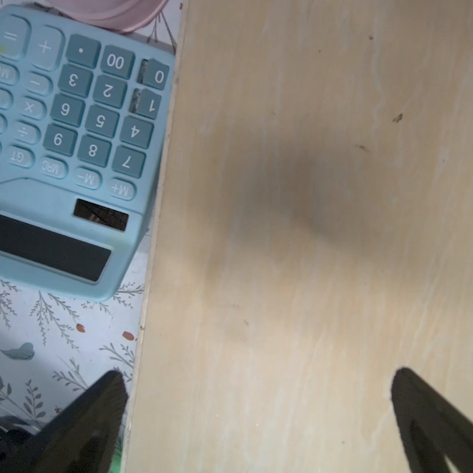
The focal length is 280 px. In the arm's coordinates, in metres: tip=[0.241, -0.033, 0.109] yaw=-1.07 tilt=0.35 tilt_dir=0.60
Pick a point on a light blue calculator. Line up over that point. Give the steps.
Light blue calculator: at (50, 152)
Going straight down, the gripper lands at: (259, 318)
Gap right in the picture ≈ -0.128 m
Gap up in the picture ≈ 0.084 m
Picture right, in the arm's axes = (cos(yaw), sin(yaw)) = (cos(-1.07), sin(-1.07)) = (0.480, -0.877)
Picture up, in the arm's axes = (-sin(yaw), cos(yaw)) = (0.877, 0.480)
Move = gap right × picture right + gap up × picture up = -0.128 × (0.480, -0.877) + 0.084 × (0.877, 0.480) = (0.012, 0.153) m
Target = tip + move = (0.241, -0.033) + (0.012, 0.153) = (0.253, 0.120) m
Length of the move = √(0.012² + 0.153²) = 0.153 m
Lined up before the move (within 0.02 m)? 0.153 ≥ 0.02, so no
